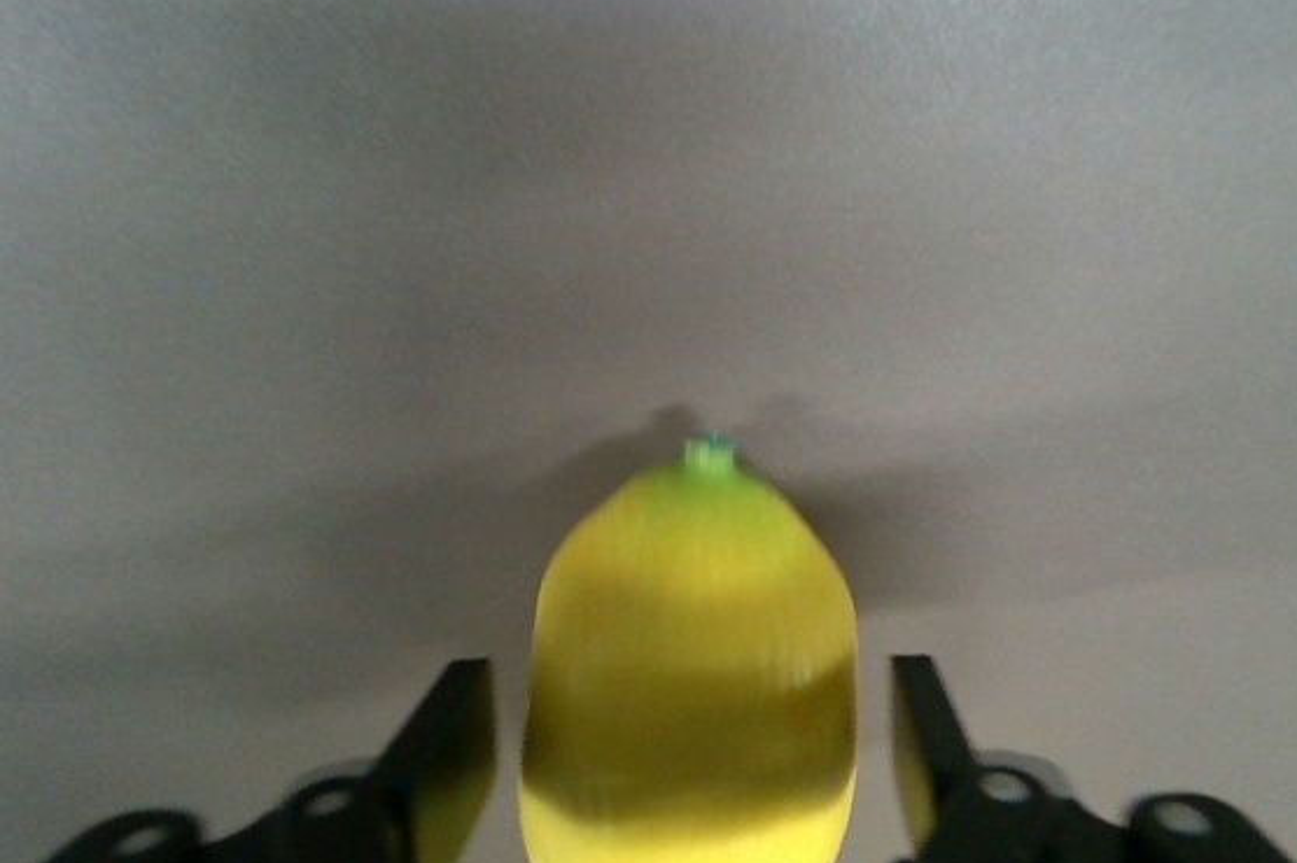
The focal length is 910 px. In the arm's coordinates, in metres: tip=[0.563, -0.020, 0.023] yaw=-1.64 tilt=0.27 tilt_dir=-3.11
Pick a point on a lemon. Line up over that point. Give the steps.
Lemon: at (691, 691)
Spot straight below the gripper: (692, 686)
Offset right in the image ~ 0.001 m
Offset up in the image ~ 0.025 m
Image right, in the arm's axes = (cos(yaw), sin(yaw)) = (cos(-1.64), sin(-1.64)) = (-0.069, -0.998)
Image up, in the arm's axes = (-sin(yaw), cos(yaw)) = (0.998, -0.069)
Move = offset right * image right + offset up * image up = 0.001 * (-0.069, -0.998) + 0.025 * (0.998, -0.069) = (0.025, -0.003) m
Goal = tip + move = (0.563, -0.020) + (0.025, -0.003) = (0.588, -0.023) m
Length of the move = sqrt(0.025**2 + (-0.003)**2) = 0.025 m
Lined up before moving (within 0.02 m)? 0.025 >= 0.02, so no
